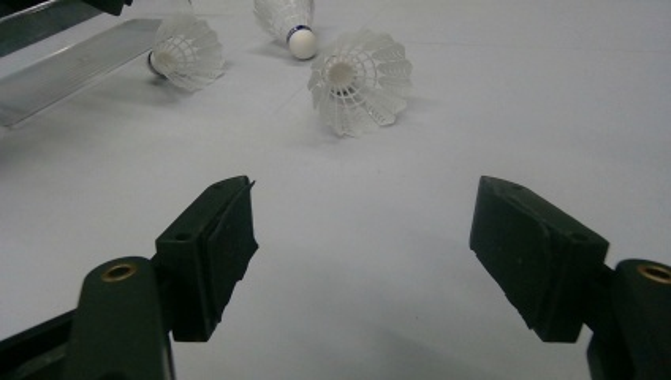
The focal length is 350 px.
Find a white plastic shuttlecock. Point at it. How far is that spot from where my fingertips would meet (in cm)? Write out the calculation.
Where the fingertips would meet: pixel (362, 210), depth ≈ 11.2 cm
White plastic shuttlecock: pixel (360, 84), depth ≈ 22.1 cm
Forward = object depth - fingertip depth = 22.1 - 11.2 = 10.9 cm
Right of the fingertips ≈ 0.7 cm
Down from the fingertips ≈ -7.4 cm
Total distance = sqrt(forward^2 + right^2 + down^2) = sqrt(10.9^2 + 0.7^2 + (-7.4)^2) = 13.2 cm
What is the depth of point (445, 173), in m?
0.18
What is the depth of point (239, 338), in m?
0.13
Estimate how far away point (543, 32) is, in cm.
29.1
